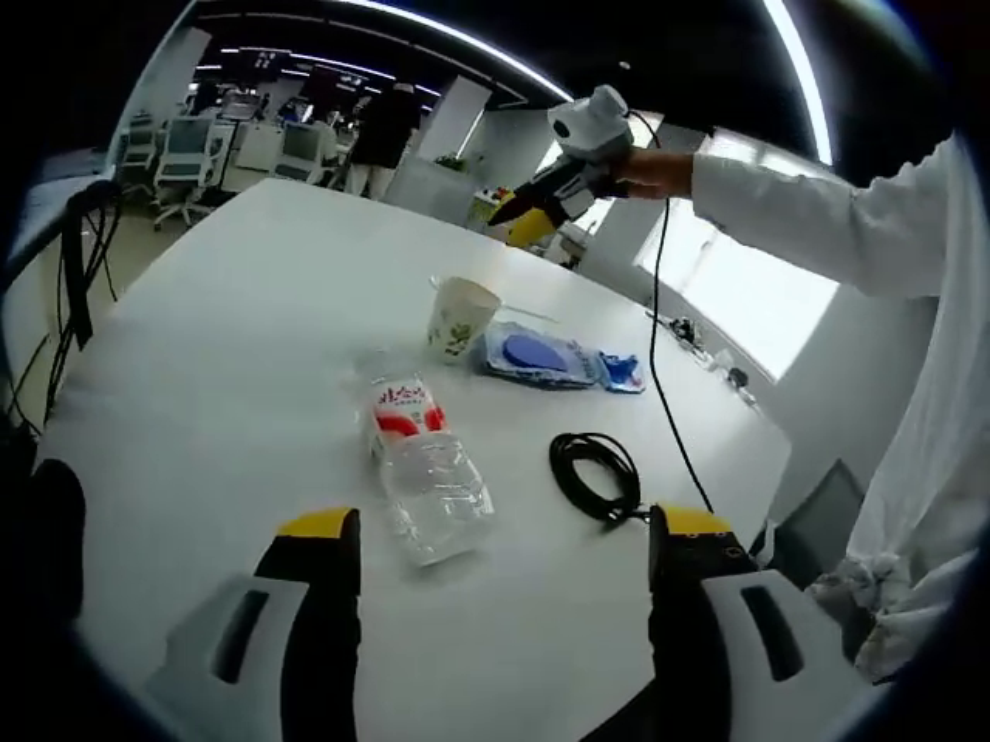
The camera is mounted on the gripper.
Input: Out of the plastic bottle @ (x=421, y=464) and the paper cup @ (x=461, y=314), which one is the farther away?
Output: the paper cup
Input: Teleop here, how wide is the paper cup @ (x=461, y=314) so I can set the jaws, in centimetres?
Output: 5.7 cm
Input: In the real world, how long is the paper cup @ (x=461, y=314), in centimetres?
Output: 9.3 cm
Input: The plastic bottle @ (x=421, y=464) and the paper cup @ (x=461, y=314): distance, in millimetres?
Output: 180 mm
